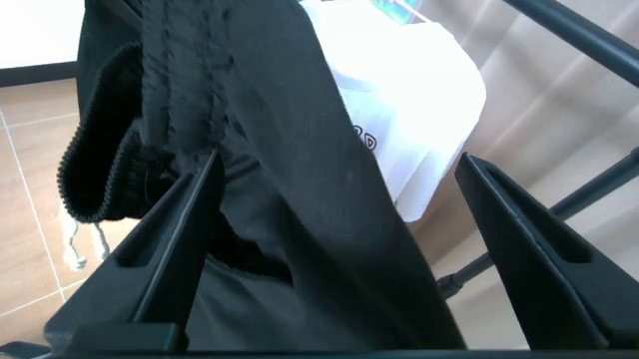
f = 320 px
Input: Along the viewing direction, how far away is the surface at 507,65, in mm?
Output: 512
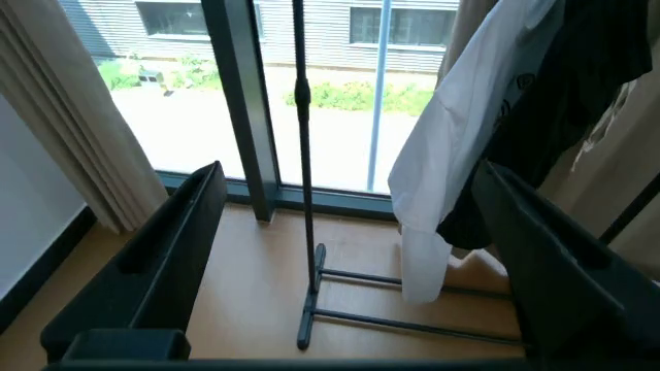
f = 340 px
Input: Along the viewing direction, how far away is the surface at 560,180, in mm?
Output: 948
